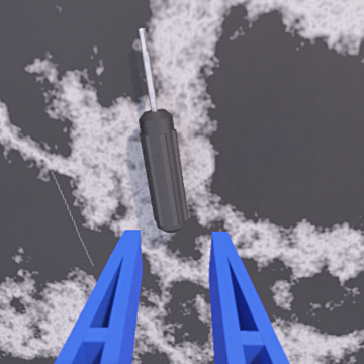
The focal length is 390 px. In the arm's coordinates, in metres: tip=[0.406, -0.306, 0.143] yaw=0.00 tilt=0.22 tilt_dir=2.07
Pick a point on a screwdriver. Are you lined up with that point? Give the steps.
Screwdriver: pixel (162, 158)
Going straight down, the gripper lands at: (202, 137)
Gap right in the picture ≈ -0.018 m
Gap up in the picture ≈ -0.006 m
Picture right, in the arm's axes = (cos(yaw), sin(yaw)) = (cos(0.00), sin(0.00)) = (1.000, 0.000)
Picture up, in the arm's axes = (-sin(yaw), cos(yaw)) = (0.000, 1.000)
Move = gap right × picture right + gap up × picture up = -0.018 × (1.000, 0.000) + (-0.006) × (0.000, 1.000) = (-0.018, -0.006) m
Goal = tip + move = (0.406, -0.306) + (-0.018, -0.006) = (0.388, -0.312) m
Length of the move = √((-0.018)² + (-0.006)²) = 0.019 m
Lined up (within 0.02 m)? 0.019 < 0.02, so yes
